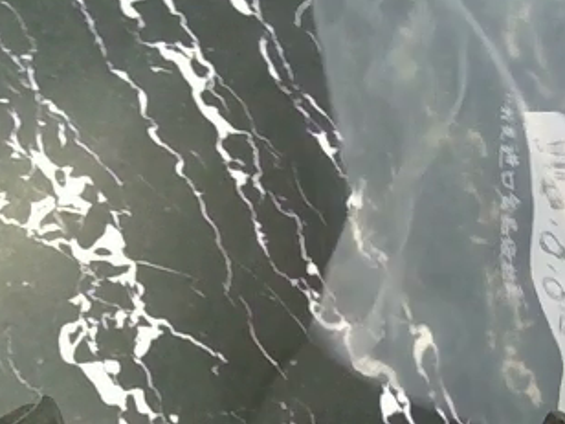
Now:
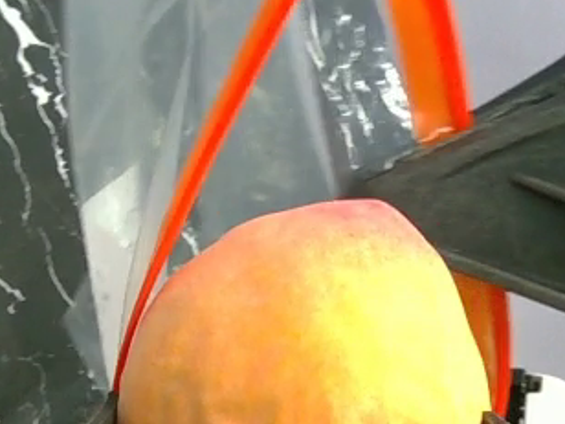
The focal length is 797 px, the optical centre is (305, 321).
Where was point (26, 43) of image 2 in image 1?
[224, 133]
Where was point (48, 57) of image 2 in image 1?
[245, 143]
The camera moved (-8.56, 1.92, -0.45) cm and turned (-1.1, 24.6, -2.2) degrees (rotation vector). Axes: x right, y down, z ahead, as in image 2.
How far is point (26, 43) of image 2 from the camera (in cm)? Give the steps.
In image 1: (224, 133)
Lens distortion: small
Corrected for the turn = (224, 133) rotated by (1.1, -24.6, 2.2) degrees = (-155, 76)
Shift in x = -155 − 26 = -181 px
Pixels from centre = -155 − 305 = -460 px
Depth = (focal length × move right − pixels from centre × move ahead) / shift = (797 × (-8.56) − (-460) × (-0.45)) / (-181) = (-6822.32 − 207) / (-181) = -7029.32 / (-181) = 38.8 cm
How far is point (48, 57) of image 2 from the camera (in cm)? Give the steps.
In image 1: (245, 143)
Lens distortion: small
Corrected for the turn = (245, 143) rotated by (1.1, -24.6, 2.2) degrees = (-127, 91)
Shift in x = -127 − 48 = -175 px
Pixels from centre = -127 − 305 = -432 px
Depth = (focal length × move right − pixels from centre × move ahead) / shift = (797 × (-8.56) − (-432) × (-0.45)) / (-175) = (-6822.32 − 194.4) / (-175) = -7016.72 / (-175) = 40.1 cm
